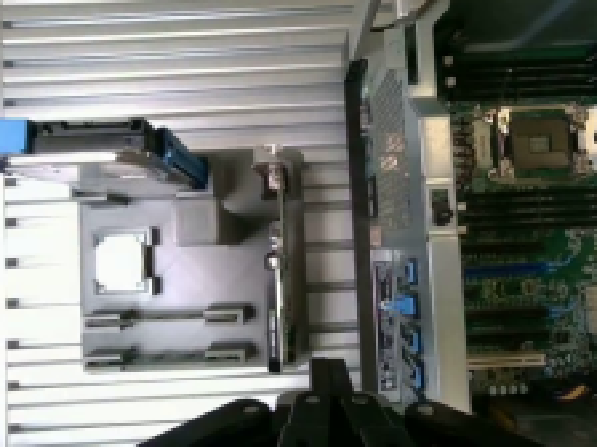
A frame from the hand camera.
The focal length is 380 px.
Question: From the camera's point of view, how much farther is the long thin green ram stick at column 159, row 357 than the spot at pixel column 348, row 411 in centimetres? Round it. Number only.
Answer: 25

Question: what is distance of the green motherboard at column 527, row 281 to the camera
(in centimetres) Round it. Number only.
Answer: 35

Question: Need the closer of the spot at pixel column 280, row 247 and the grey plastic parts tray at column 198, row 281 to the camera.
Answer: spot at pixel column 280, row 247

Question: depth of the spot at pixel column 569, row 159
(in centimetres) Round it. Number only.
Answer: 35

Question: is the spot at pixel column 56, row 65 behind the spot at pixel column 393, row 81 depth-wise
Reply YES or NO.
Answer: YES.

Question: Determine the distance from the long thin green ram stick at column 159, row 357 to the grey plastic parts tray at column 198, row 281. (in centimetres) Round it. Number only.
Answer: 8

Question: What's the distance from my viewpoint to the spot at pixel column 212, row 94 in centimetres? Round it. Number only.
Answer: 38

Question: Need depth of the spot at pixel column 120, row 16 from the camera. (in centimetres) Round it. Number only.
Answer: 38

